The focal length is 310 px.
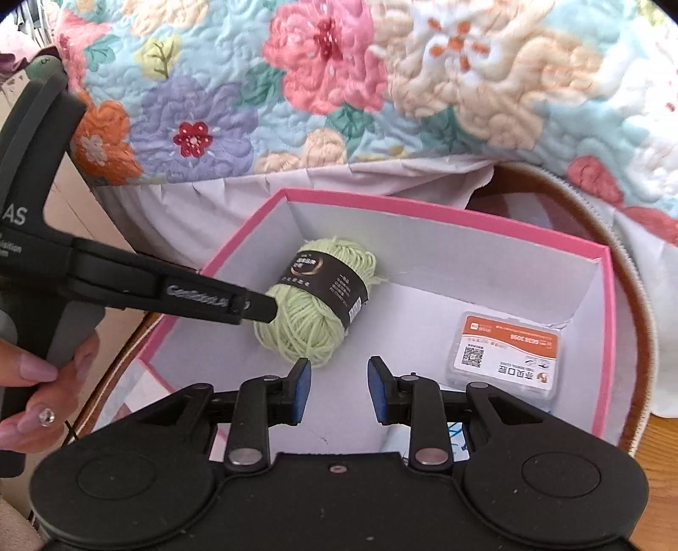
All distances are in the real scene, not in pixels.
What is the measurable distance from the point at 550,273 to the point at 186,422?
239 mm

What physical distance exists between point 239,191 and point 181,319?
17.6 cm

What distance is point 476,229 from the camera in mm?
209

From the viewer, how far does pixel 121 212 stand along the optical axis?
15.73 inches

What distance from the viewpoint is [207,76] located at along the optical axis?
24.9 cm

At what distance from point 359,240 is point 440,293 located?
0.094m

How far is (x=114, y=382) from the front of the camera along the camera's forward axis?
331mm

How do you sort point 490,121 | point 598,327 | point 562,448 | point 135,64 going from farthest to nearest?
point 135,64
point 490,121
point 598,327
point 562,448

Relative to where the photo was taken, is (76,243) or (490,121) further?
(490,121)

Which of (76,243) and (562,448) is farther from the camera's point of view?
(76,243)

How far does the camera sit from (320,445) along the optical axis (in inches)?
9.32

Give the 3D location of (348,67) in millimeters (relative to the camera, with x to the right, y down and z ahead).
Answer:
(8, -195, 224)

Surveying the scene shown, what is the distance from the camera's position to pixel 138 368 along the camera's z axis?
1.100 ft

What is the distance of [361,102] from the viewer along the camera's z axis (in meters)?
0.246

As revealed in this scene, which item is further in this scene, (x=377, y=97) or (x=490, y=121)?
(x=377, y=97)

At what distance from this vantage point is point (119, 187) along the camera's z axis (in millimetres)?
360

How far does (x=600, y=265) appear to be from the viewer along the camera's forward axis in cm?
15.8

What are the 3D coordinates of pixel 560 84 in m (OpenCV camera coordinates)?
(0.116, -0.109, 0.107)

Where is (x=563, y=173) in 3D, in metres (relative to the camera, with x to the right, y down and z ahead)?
(0.153, -0.081, 0.165)

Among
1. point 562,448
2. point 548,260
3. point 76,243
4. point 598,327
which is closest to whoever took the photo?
point 562,448

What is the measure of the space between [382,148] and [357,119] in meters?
0.038

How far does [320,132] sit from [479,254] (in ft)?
0.631

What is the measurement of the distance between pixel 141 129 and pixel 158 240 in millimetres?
181
